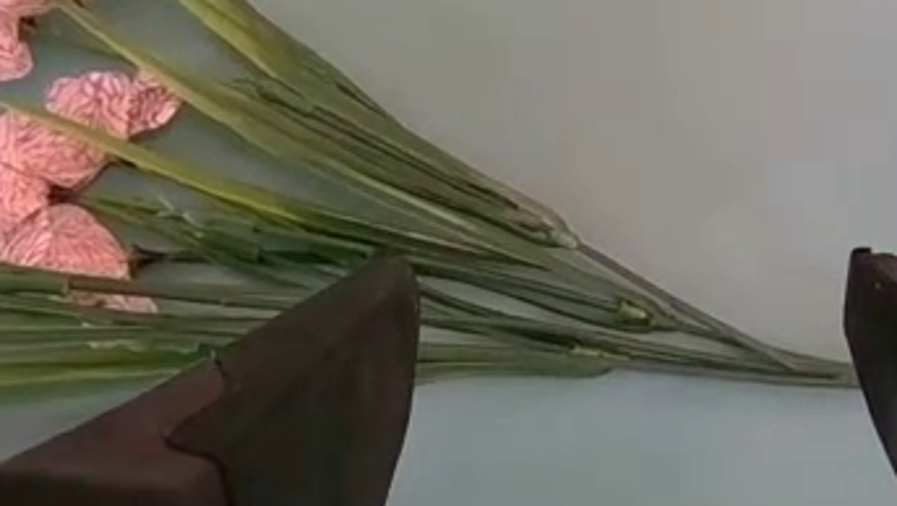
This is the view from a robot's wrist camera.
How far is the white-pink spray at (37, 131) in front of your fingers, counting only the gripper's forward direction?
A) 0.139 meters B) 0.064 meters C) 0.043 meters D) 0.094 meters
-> B)
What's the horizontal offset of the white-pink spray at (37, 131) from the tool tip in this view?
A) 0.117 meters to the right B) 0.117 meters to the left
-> B)
